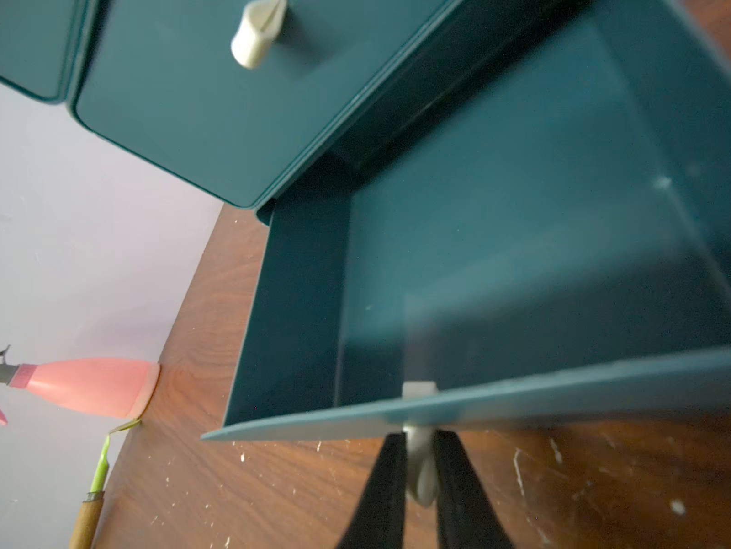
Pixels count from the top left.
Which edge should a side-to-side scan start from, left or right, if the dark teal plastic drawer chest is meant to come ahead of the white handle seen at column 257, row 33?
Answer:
Right
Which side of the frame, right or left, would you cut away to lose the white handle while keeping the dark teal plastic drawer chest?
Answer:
Left
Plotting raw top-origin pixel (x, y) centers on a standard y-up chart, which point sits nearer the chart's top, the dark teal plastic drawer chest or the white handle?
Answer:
The dark teal plastic drawer chest
